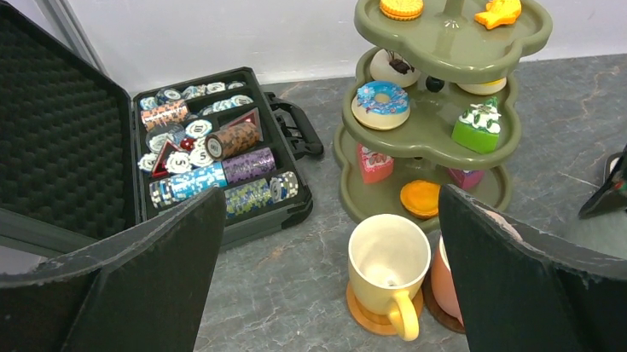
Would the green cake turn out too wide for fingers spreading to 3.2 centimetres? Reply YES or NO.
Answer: YES
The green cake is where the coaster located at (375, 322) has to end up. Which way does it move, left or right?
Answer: Right
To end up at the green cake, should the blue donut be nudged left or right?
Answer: Right
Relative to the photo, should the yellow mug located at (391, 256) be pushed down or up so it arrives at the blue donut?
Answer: Up
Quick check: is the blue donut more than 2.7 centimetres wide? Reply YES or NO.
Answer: YES
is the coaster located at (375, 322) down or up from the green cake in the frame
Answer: Down
